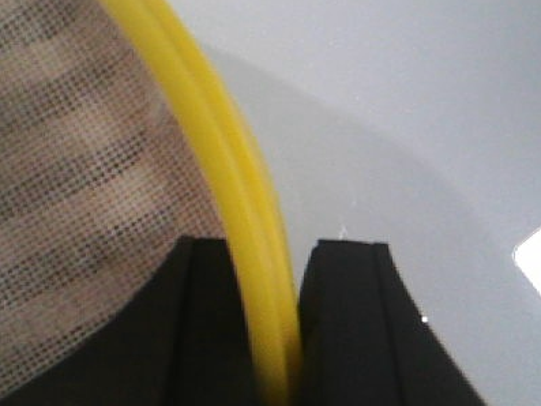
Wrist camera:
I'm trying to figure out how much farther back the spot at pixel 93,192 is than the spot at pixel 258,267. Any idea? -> Roughly 62 mm
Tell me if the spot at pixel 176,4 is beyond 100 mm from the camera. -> Yes
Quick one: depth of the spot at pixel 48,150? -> Roughly 158 mm
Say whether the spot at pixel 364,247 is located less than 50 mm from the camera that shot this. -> No
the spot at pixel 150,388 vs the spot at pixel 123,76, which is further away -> The spot at pixel 123,76
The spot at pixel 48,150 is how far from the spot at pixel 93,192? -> Roughly 15 mm
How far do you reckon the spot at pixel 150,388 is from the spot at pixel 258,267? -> Roughly 26 mm
